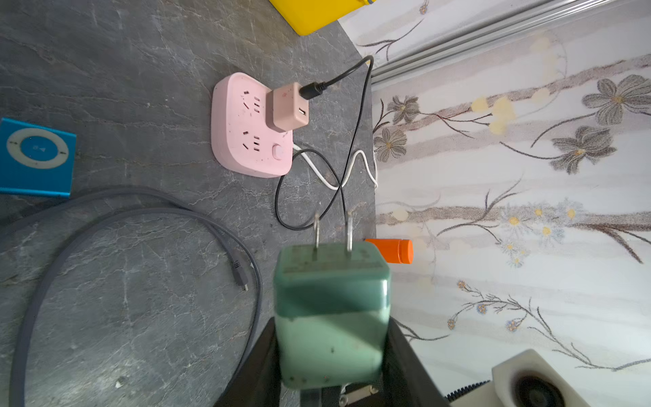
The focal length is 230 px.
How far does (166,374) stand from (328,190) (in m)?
0.32

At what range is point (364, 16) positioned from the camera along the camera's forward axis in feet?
1.84

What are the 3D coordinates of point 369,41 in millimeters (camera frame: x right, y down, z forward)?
(108, -419, 637)

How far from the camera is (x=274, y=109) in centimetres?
25.8

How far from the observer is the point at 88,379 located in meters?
0.15

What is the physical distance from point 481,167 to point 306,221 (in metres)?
0.51

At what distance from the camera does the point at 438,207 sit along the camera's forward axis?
0.66 meters

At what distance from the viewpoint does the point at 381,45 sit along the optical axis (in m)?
0.66

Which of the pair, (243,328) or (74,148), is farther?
(243,328)

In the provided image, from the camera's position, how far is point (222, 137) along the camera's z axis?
224 mm

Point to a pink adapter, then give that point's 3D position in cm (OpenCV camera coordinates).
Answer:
(289, 105), at (-4.5, -9.7, 24.8)

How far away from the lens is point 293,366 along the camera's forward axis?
7.6 cm

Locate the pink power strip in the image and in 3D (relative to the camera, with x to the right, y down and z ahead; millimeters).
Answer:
(252, 127), at (-86, -75, 248)

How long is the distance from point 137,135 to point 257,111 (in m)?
0.11

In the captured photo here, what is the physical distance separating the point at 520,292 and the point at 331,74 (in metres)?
0.65

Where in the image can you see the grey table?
[123, 316]

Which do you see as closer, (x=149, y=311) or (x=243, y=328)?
(x=149, y=311)

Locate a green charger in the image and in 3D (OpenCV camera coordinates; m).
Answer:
(331, 309), at (0.000, 0.032, 0.072)

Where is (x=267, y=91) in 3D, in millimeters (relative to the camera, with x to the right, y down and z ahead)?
(-76, -122, 270)

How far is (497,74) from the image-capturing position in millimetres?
598

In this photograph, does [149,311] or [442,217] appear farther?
[442,217]
